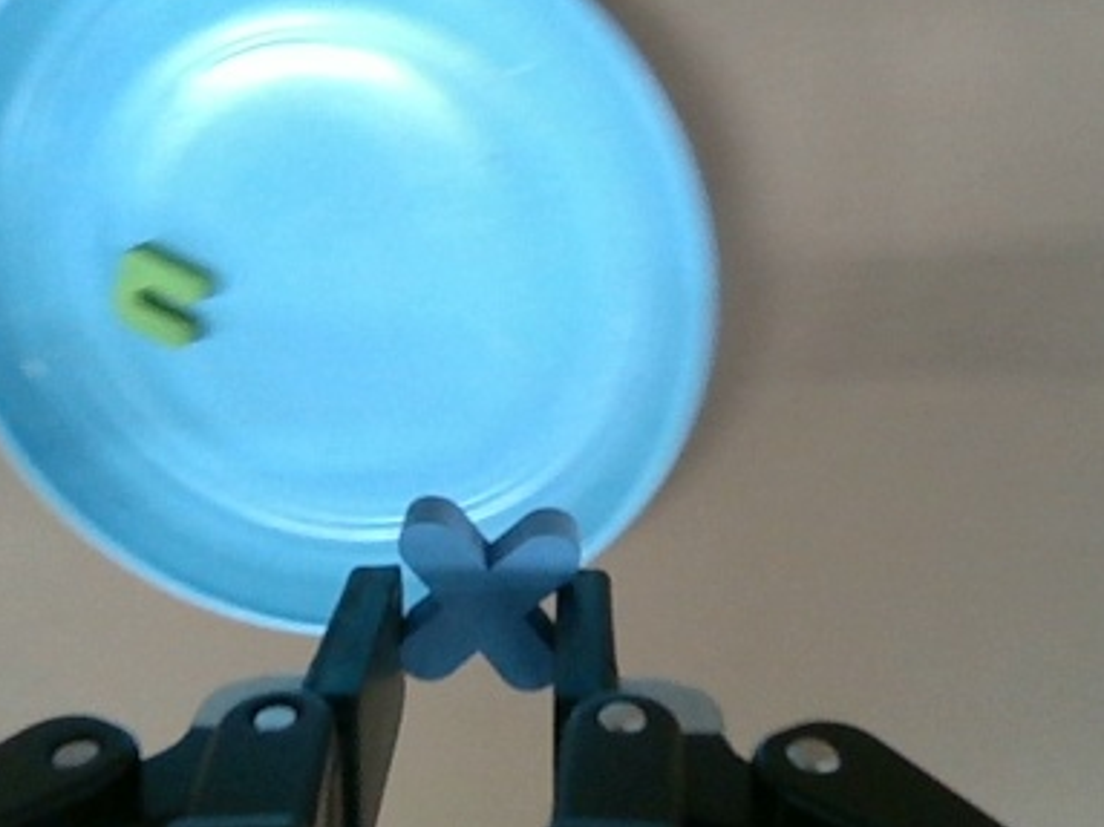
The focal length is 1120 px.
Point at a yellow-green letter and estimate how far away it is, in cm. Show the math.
Pixel: (159, 298)
Endpoints: (116, 280), (198, 307)
Apparent span = √((198 - 116)² + (307 - 280)²) = 86 px
True span ≈ 2.2 cm
Depth = focal length × true span / apparent span = 1120 × 2.2 / 86 = 28.7 cm
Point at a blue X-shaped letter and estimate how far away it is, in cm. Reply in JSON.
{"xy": [482, 592], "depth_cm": 14.7}
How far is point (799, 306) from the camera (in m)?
0.286
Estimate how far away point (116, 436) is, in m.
0.313
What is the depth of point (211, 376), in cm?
30.8
